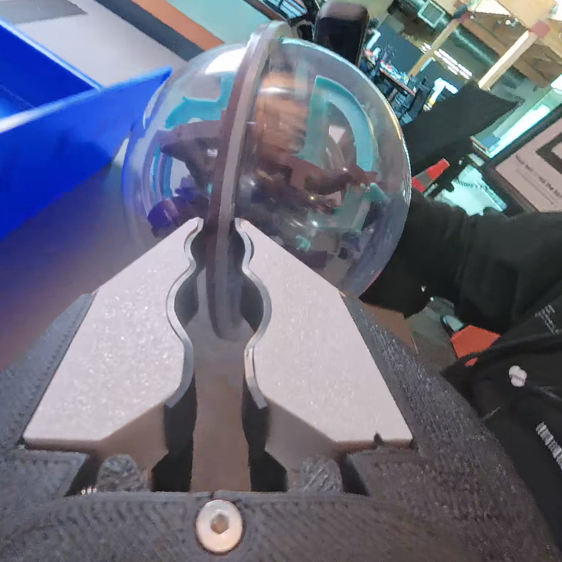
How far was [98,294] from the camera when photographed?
9.0 centimetres

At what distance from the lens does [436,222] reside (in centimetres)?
51.3

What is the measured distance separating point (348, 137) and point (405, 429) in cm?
13.1

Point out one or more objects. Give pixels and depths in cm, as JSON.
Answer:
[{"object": "black sleeve", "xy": [511, 257], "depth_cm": 48.6}, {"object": "maze ball", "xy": [265, 161], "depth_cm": 15.2}]

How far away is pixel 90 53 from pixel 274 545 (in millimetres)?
600

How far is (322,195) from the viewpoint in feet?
0.542

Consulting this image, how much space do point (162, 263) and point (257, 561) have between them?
0.073m

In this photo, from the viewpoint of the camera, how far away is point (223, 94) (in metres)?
0.153

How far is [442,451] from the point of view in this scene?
70 millimetres

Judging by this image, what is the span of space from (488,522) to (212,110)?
0.487 ft

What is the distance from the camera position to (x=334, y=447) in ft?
0.221

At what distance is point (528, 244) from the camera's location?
0.481 metres

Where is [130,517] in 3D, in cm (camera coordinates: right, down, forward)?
(-2.0, 3.1, 5.0)

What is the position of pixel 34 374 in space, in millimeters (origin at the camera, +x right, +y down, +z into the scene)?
(-48, 18, 69)

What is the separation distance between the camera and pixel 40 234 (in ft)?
0.777
